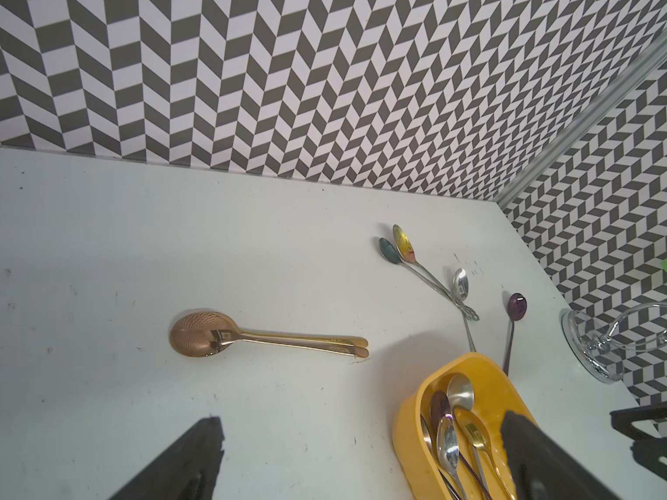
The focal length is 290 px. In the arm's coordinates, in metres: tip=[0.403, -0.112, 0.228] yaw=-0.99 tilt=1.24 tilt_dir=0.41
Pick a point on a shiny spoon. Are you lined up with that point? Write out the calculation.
Shiny spoon: pixel (203, 332)
Spot straight below the gripper: (226, 487)
Gap right in the picture: about -0.051 m
Gap up in the picture: about 0.112 m
Picture right, in the arm's axes = (cos(yaw), sin(yaw)) = (cos(-0.99), sin(-0.99)) = (0.549, -0.836)
Picture up, in the arm's axes = (-sin(yaw), cos(yaw)) = (0.836, 0.549)
Move = gap right * picture right + gap up * picture up = -0.051 * (0.549, -0.836) + 0.112 * (0.836, 0.549) = (0.066, 0.104) m
Goal = tip + move = (0.403, -0.112) + (0.066, 0.104) = (0.469, -0.008) m
Length of the move = sqrt(0.066^2 + 0.104^2) = 0.123 m
Lined up (within 0.02 m)? 0.123 >= 0.02, so no
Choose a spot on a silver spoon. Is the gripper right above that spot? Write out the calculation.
Silver spoon: pixel (460, 387)
Spot straight below the gripper: (226, 487)
Gap right in the picture: about 0.256 m
Gap up in the picture: about 0.101 m
Picture right, in the arm's axes = (cos(yaw), sin(yaw)) = (cos(-0.99), sin(-0.99)) = (0.549, -0.836)
Picture up, in the arm's axes = (-sin(yaw), cos(yaw)) = (0.836, 0.549)
Move = gap right * picture right + gap up * picture up = 0.256 * (0.549, -0.836) + 0.101 * (0.836, 0.549) = (0.225, -0.159) m
Goal = tip + move = (0.403, -0.112) + (0.225, -0.159) = (0.628, -0.271) m
Length of the move = sqrt(0.225^2 + (-0.159)^2) = 0.276 m
Lined up (within 0.02 m)? 0.276 >= 0.02, so no
